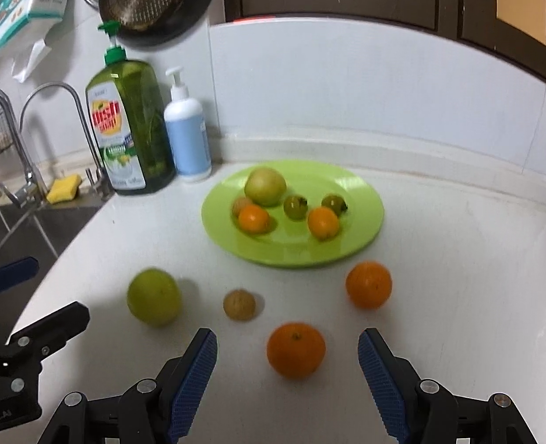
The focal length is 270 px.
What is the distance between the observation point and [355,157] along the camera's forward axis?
0.431 meters

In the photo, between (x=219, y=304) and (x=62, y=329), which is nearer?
(x=62, y=329)

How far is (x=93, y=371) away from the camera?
178 mm

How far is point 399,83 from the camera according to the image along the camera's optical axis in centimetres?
35.1

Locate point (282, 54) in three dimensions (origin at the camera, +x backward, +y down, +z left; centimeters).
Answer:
(-36.2, -26.0, -1.0)

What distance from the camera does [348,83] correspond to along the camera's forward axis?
37.2cm

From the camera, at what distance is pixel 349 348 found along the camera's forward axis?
193 mm

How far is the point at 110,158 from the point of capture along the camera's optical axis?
0.370m

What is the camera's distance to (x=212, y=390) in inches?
6.72

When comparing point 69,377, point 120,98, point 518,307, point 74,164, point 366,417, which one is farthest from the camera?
point 74,164

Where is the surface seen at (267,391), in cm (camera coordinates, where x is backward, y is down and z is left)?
(-17.0, 12.2, 0.6)

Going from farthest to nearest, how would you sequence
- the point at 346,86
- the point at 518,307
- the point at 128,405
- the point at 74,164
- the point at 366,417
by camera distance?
the point at 74,164, the point at 346,86, the point at 518,307, the point at 366,417, the point at 128,405

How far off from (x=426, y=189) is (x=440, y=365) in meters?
0.297

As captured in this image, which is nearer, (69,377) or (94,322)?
(69,377)

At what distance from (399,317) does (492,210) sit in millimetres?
302

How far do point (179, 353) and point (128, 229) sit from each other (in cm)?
21.6

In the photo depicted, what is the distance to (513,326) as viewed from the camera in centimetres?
18.0

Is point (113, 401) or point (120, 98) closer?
point (113, 401)

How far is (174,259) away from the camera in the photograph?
11.38 inches

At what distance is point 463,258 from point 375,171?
0.216 meters

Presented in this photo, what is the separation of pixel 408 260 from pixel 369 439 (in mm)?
189

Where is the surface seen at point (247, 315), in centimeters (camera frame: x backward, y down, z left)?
(-21.2, 7.5, 2.2)
